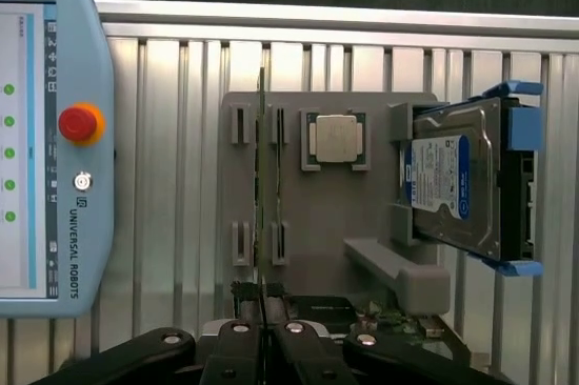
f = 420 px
- Teleop here, how wide is the round red button located at (77, 123) so I can set the jaws?
- That'd be about 1.2 inches.
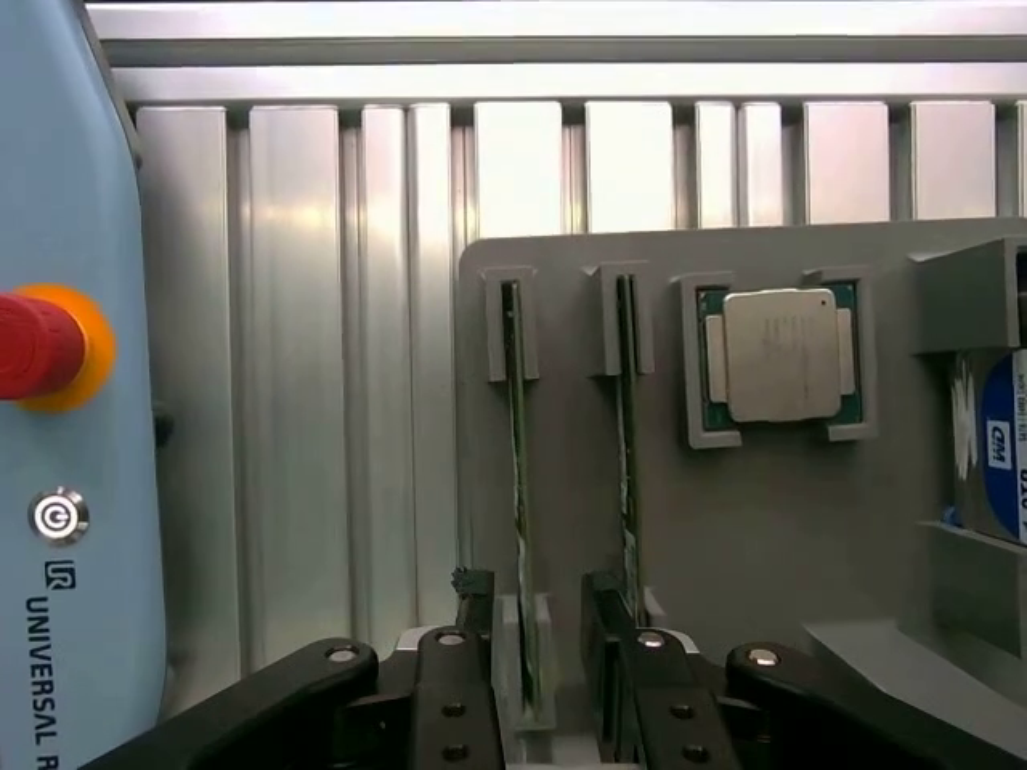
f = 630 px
- Teleop here, how wide is the square silver processor located at (782, 352) so I can set the jaws?
- That'd be about 1.5 inches.
